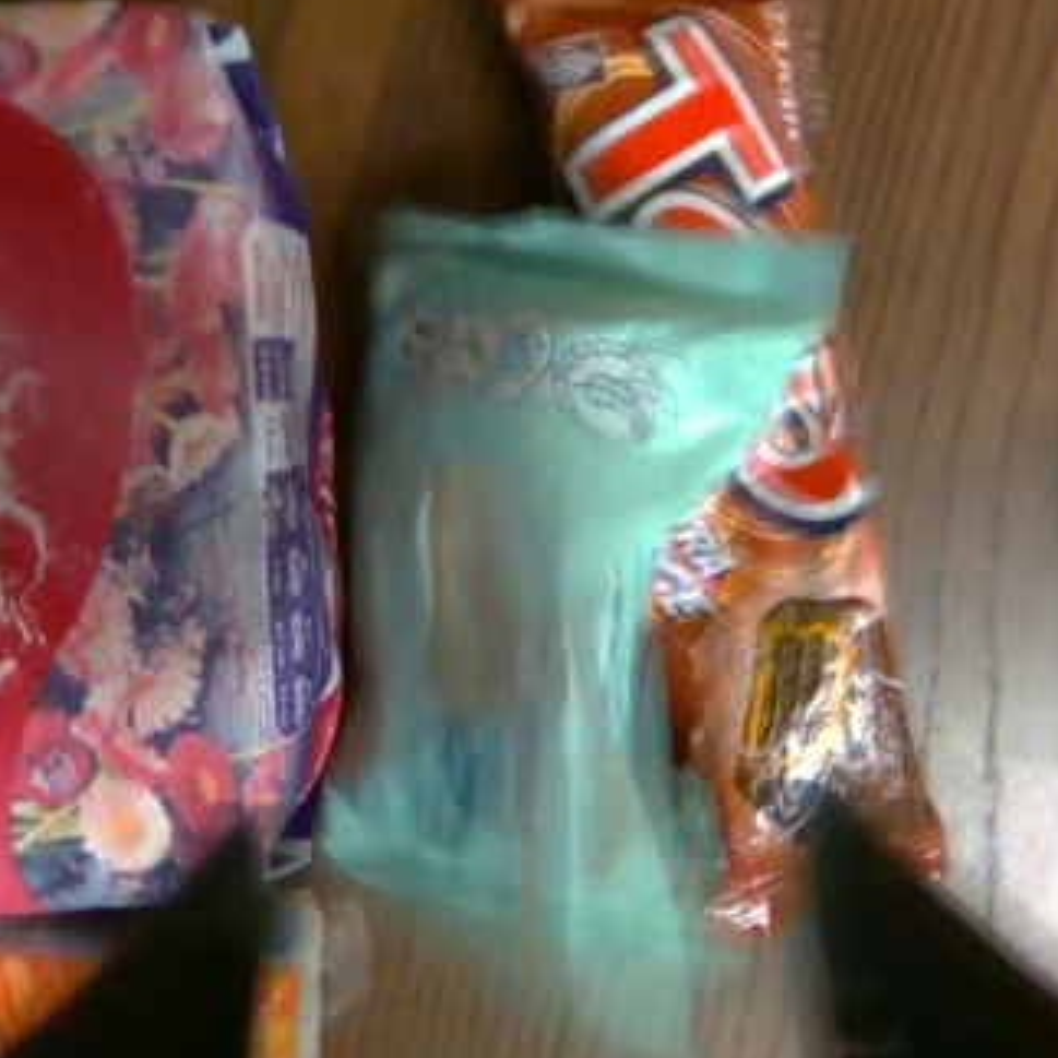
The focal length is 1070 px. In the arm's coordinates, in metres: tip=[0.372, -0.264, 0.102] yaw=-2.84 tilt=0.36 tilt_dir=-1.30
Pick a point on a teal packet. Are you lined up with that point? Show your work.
Teal packet: at (571, 571)
Where the gripper would land: (507, 683)
Error right in the image ~ 0.009 m
Error up in the image ~ 0.019 m
Image right, in the arm's axes = (cos(yaw), sin(yaw)) = (cos(-2.84), sin(-2.84)) = (-0.955, -0.297)
Image up, in the arm's axes = (-sin(yaw), cos(yaw)) = (0.297, -0.955)
Move = error right * image right + error up * image up = 0.009 * (-0.955, -0.297) + 0.019 * (0.297, -0.955) = (-0.003, -0.021) m
Target = tip + move = (0.372, -0.264) + (-0.003, -0.021) = (0.369, -0.285) m
Distance to move = sqrt((-0.003)**2 + (-0.021)**2) = 0.021 m
Lined up (within 0.02 m)? 0.021 >= 0.02, so no
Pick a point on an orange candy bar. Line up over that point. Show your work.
Orange candy bar: at (692, 113)
Where the gripper would land: (507, 683)
Error right in the image ~ 0.029 m
Error up in the image ~ 0.094 m
Image right, in the arm's axes = (cos(yaw), sin(yaw)) = (cos(-2.84), sin(-2.84)) = (-0.955, -0.297)
Image up, in the arm's axes = (-sin(yaw), cos(yaw)) = (0.297, -0.955)
Move = error right * image right + error up * image up = 0.029 * (-0.955, -0.297) + 0.094 * (0.297, -0.955) = (0.000, -0.098) m
Target = tip + move = (0.372, -0.264) + (0.000, -0.098) = (0.372, -0.362) m
Distance to move = sqrt(0.000**2 + (-0.098)**2) = 0.098 m
Lined up already (within 0.02 m)? 0.098 >= 0.02, so no
